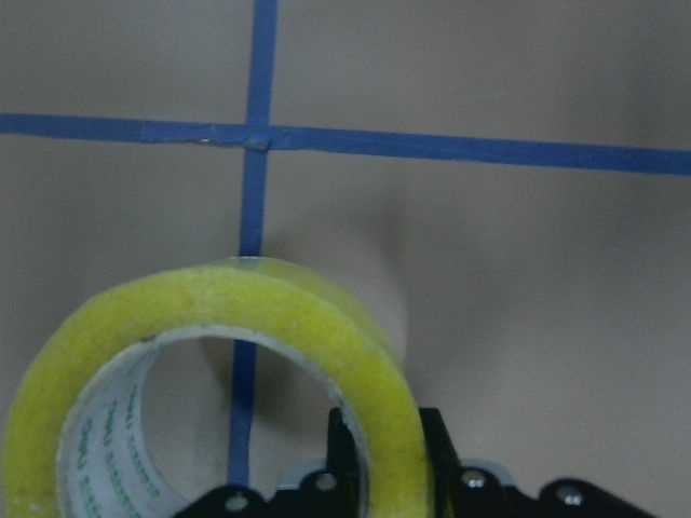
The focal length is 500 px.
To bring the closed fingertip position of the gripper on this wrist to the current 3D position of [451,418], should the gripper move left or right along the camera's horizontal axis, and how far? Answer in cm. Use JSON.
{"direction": "right", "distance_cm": 3.4}

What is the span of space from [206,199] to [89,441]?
0.112m

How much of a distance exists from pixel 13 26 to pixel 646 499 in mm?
350

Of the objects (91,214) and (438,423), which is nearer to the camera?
(438,423)

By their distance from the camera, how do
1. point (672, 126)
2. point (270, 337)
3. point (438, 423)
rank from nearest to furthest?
point (270, 337), point (438, 423), point (672, 126)

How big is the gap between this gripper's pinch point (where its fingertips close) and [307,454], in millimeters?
81

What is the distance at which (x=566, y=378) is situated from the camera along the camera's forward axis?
0.218 m

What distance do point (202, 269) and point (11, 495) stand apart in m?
0.077

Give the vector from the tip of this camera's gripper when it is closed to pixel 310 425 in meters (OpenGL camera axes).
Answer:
(-0.029, -0.017, -0.067)

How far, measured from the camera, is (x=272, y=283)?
0.408 ft

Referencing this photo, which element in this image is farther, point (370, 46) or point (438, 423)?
point (370, 46)

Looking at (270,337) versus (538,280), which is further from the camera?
(538,280)

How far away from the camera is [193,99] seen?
21.8cm

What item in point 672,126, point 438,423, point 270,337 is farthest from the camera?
point 672,126

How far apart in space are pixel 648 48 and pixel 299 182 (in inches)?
6.09

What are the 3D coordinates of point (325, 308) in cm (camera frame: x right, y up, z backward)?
(-0.5, -1.2, -12.6)

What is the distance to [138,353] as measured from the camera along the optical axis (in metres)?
0.128

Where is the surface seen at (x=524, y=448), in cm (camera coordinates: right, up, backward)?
(7.9, -8.3, -22.2)

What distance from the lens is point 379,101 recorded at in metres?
0.213

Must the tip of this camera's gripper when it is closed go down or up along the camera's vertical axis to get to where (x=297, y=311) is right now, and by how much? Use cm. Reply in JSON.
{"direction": "up", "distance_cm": 4.5}

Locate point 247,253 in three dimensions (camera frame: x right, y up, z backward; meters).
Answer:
(-0.044, 0.003, -0.223)

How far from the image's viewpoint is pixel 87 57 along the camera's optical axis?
8.64 inches

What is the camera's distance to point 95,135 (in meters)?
0.222

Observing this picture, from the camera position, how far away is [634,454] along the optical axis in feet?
0.719

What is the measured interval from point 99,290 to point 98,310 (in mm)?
114

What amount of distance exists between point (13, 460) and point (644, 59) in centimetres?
25.9

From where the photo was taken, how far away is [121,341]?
126 millimetres
